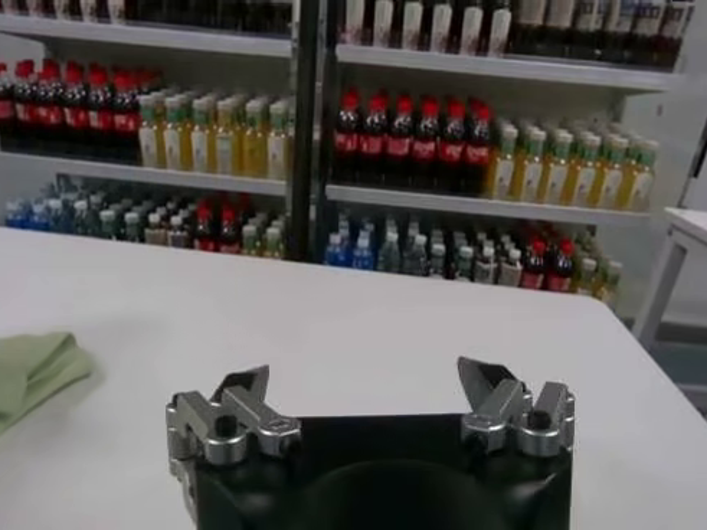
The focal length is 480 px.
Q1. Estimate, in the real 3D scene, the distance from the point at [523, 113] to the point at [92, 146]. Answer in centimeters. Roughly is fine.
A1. 131

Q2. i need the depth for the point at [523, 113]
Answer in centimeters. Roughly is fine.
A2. 152

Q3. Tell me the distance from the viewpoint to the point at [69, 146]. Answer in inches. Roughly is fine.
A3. 53

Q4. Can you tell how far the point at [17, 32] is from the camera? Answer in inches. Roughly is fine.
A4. 50

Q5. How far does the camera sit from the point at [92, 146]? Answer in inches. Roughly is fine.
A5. 53

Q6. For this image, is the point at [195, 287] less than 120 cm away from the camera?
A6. Yes

